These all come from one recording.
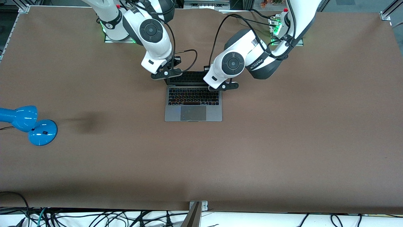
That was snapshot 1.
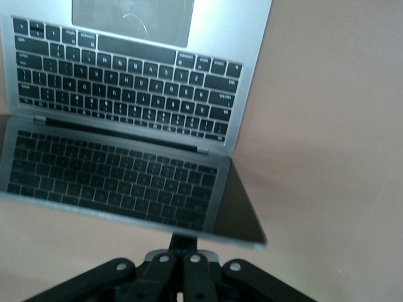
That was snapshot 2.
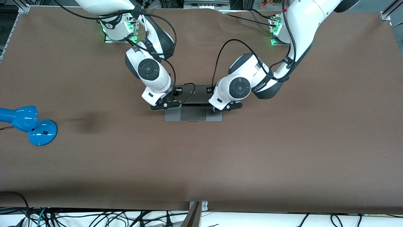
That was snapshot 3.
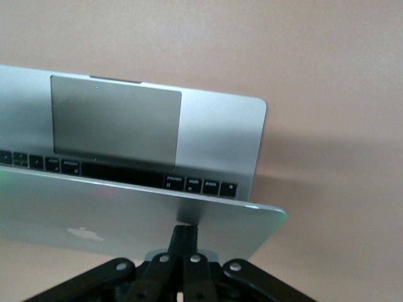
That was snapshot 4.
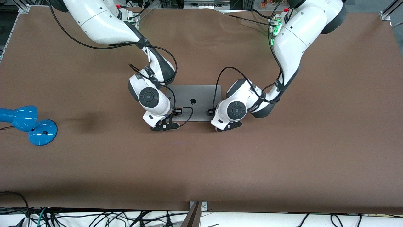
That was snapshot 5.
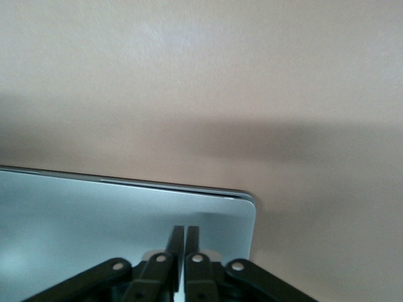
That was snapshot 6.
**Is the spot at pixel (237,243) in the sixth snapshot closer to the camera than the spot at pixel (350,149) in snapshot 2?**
Yep.

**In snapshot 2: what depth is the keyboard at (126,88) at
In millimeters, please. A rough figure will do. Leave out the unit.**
305

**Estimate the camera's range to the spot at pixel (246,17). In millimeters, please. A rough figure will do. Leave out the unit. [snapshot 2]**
274

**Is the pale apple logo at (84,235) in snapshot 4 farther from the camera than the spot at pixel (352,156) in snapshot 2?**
Nope.

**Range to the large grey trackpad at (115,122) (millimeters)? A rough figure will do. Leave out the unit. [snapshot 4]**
253

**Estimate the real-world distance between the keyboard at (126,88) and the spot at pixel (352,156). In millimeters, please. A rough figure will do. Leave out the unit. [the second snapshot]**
318

